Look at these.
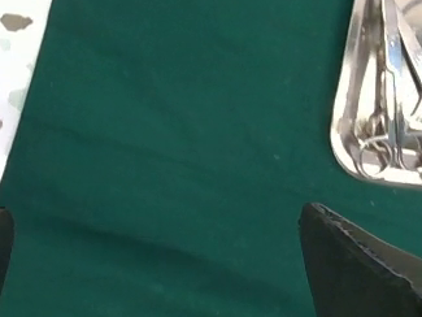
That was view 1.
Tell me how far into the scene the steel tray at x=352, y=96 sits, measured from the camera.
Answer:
34.5 cm
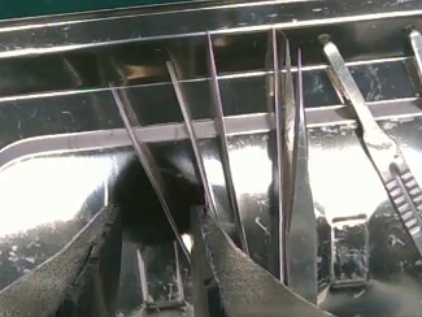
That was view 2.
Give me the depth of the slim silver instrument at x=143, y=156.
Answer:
14.9 cm
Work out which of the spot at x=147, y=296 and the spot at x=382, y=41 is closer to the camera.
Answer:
the spot at x=382, y=41
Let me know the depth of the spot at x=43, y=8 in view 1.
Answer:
30.8 cm
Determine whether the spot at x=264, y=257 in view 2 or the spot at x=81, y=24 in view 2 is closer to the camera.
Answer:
the spot at x=81, y=24 in view 2
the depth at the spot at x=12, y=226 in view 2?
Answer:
15.3 cm
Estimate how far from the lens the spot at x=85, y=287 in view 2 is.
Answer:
8.8 cm
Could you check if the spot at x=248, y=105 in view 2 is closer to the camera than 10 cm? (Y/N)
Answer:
N
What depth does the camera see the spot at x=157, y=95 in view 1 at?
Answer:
32.7 cm
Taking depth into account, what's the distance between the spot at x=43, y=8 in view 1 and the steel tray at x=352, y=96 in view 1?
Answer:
21.1 cm
